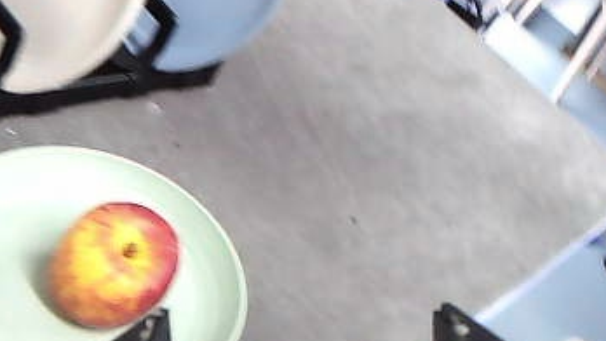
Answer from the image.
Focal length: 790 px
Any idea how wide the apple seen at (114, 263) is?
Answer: I'd say 0.065 metres.
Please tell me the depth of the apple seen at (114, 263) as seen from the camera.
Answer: Roughly 0.441 metres.
